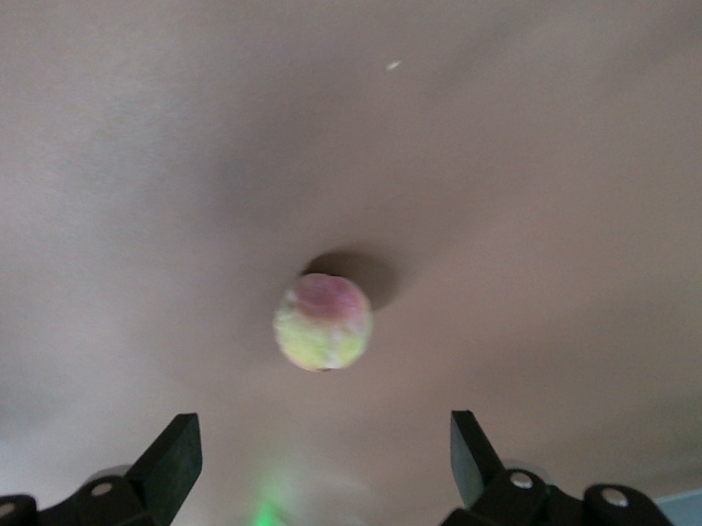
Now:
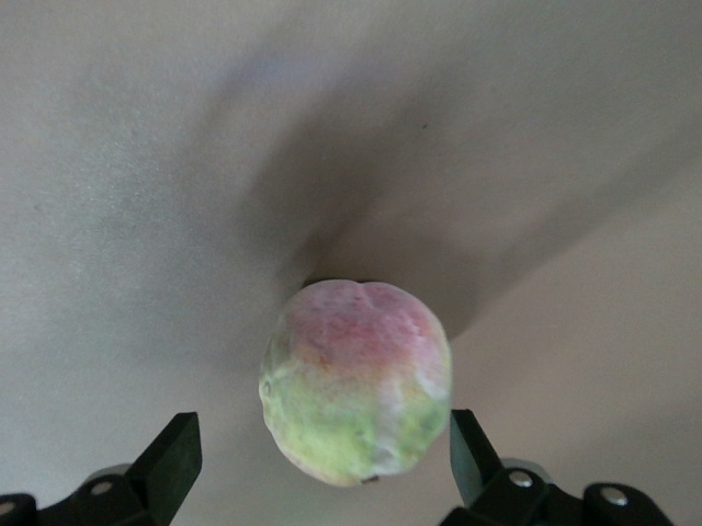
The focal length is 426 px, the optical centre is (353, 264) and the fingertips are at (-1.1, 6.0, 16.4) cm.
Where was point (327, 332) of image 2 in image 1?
[310, 301]
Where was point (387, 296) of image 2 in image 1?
[341, 285]
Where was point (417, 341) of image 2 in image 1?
[351, 309]
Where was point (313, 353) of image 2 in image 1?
[303, 309]
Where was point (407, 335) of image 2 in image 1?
[346, 306]
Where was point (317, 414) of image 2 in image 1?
[302, 336]
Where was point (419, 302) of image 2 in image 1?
[358, 290]
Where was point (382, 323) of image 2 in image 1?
[335, 299]
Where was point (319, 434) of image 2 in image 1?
[303, 345]
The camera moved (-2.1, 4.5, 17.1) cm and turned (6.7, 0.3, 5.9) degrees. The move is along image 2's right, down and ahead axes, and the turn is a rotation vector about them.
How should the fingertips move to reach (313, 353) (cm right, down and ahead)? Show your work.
Same point in image 1: (303, 309)
Lens distortion: small, but the point shifts too little to triangulate reliably
Depth ≈ 16.5 cm
Right of the camera = (x - centre x) × depth / focal length = (313 - 353) × 16.5 / 426 = -1.5 cm
Down from the camera = (y - centre y) × depth / focal length = (353 - 264) × 16.5 / 426 = 3.4 cm
Offset = (right, down, depth) - fingertips = (-1.5, 3.4, 16.5) - (-1.1, 6.0, 16.4) = (-0.4, -2.6, 0.1) cm
Would closing now pinch that exact spot? no
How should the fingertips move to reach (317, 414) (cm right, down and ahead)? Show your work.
Same point in image 1: (302, 336)
Lens distortion: small
Without the rotation = (302, 336) rotated by (-6.7, -0.3, -5.9) degrees = (309, 394)
Shift in y = 394 - 414 = -20 px
Pixels from centre = 394 - 264 = 130 px
Depth = (focal length × move down - pixels from centre × move ahead) / shift = (426 × 4.5 - 130 × 17.1) / (-20) = (1917 - 2223) / (-20) = -306 / (-20) = 15.3 cm
Right of the camera = (x - centre x) × depth / focal length = (317 - 353) × 15.3 / 426 = -1.3 cm
Down from the camera = (y - centre y) × depth / focal length = (414 - 264) × 15.3 / 426 = 5.4 cm
Offset = (right, down, depth) - fingertips = (-1.3, 5.4, 15.3) - (-1.1, 6.0, 16.4) = (-0.2, -0.6, -1.1) cm
Would closing now pinch that exact spot? yes
